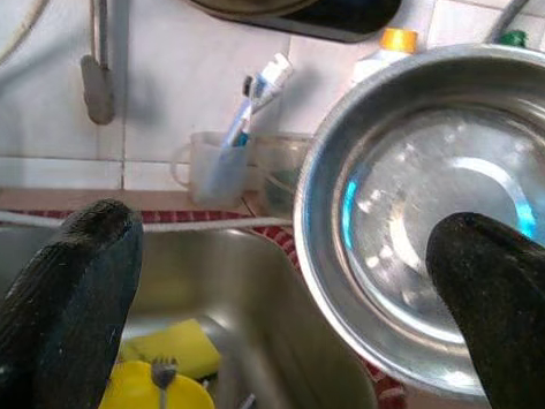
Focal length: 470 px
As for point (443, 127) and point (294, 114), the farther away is point (294, 114).
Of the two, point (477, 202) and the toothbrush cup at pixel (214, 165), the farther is the toothbrush cup at pixel (214, 165).
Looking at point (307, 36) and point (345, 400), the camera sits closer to point (345, 400).
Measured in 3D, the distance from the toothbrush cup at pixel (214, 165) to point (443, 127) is 35.5 centimeters.
